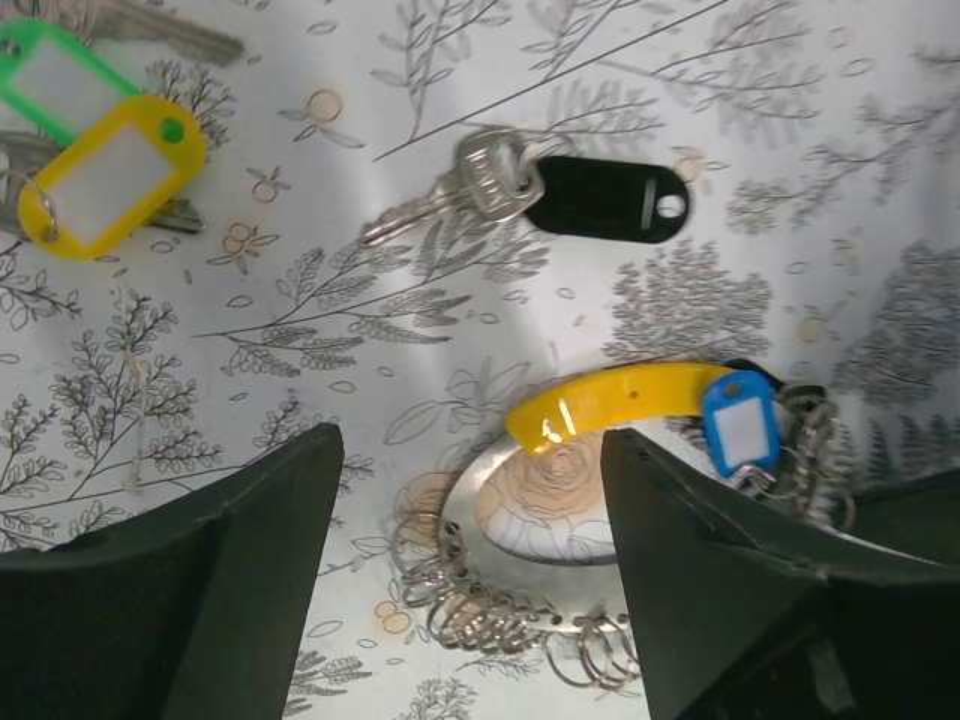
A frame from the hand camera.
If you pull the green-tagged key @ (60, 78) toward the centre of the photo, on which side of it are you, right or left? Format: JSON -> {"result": "right"}
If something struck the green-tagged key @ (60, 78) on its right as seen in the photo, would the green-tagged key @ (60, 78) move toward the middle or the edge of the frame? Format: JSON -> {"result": "the edge"}
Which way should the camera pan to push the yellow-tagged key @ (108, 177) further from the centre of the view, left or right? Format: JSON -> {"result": "right"}
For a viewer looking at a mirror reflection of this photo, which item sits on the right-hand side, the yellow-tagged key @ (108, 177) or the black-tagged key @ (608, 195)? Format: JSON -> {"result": "the yellow-tagged key"}
